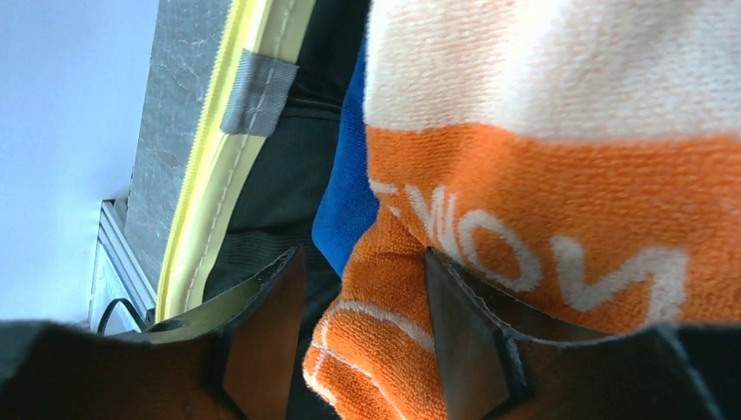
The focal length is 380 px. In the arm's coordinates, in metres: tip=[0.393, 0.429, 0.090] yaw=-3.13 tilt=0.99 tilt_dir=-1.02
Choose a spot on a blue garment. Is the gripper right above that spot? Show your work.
Blue garment: pixel (348, 206)
Going straight down, the gripper lands at: (364, 253)
Error right in the picture ~ -0.014 m
Error up in the picture ~ 0.018 m
Picture right, in the arm's axes = (cos(yaw), sin(yaw)) = (cos(-3.13), sin(-3.13)) = (-1.000, -0.012)
Picture up, in the arm's axes = (-sin(yaw), cos(yaw)) = (0.012, -1.000)
Move = error right * picture right + error up * picture up = -0.014 * (-1.000, -0.012) + 0.018 * (0.012, -1.000) = (0.014, -0.018) m
New position = tip + move = (0.393, 0.429) + (0.014, -0.018) = (0.407, 0.411) m
Length of the move = sqrt(0.014**2 + (-0.018)**2) = 0.023 m
Lined up (within 0.02 m)? 0.023 >= 0.02, so no
